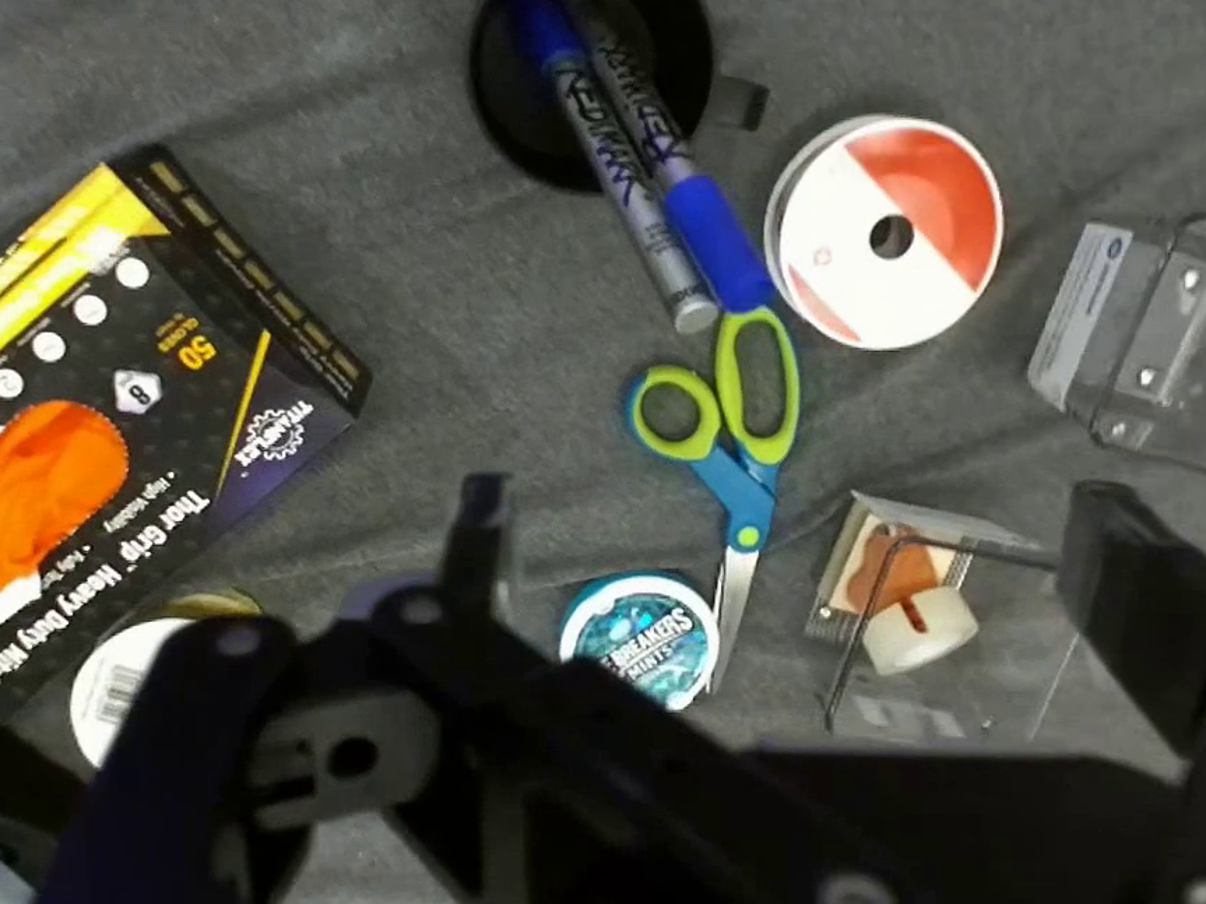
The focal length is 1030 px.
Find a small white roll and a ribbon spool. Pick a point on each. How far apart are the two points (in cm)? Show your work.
Small white roll: pixel (936, 635), depth ≈ 49.1 cm
Ribbon spool: pixel (924, 197), depth ≈ 45.1 cm
Difference in the image plane ≈ 20.2 cm
Depth difference = 49.1 - 45.1 = 4.0 cm
Straight-line distance = √(difference in the image plane² + depth difference²) = √(20.2² + 4.0²) = 20.6 cm
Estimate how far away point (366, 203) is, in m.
0.442
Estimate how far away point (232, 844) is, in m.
0.083
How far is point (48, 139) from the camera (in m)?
0.414
